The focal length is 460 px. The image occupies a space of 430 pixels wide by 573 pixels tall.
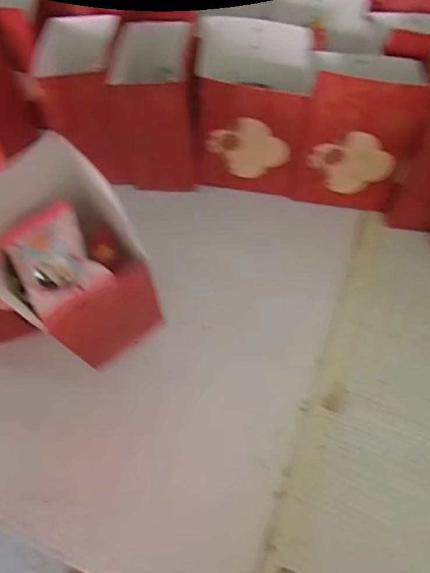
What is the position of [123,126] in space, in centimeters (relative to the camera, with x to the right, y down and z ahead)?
(-8.6, -15.1, 43.3)

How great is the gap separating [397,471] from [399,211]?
24.8 cm

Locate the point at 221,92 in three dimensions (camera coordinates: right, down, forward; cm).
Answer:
(0.6, -17.6, 41.5)

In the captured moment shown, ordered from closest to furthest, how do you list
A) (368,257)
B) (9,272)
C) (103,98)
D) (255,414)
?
(9,272)
(255,414)
(103,98)
(368,257)

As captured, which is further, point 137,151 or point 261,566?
point 137,151

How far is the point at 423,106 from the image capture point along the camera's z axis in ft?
1.232

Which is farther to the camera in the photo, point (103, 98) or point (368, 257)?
point (368, 257)

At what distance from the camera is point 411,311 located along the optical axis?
1.371 ft

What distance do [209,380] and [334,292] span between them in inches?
5.88

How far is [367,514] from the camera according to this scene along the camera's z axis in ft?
1.069

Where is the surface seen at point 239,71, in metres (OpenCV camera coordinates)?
(0.025, -0.214, 0.459)

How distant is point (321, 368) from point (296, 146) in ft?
0.702

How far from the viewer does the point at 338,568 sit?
0.309 metres

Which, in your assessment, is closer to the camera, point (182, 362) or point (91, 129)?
point (182, 362)

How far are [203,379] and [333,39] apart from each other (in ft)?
1.236

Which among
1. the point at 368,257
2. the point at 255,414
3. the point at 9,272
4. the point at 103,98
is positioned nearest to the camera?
the point at 9,272

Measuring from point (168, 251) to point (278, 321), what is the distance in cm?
12.6

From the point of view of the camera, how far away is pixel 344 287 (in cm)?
44.1

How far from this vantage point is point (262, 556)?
0.313 metres

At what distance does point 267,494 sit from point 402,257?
0.258 meters

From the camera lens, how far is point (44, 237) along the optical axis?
29.7 cm

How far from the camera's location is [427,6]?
46.9cm

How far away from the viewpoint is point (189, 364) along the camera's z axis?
0.395 metres
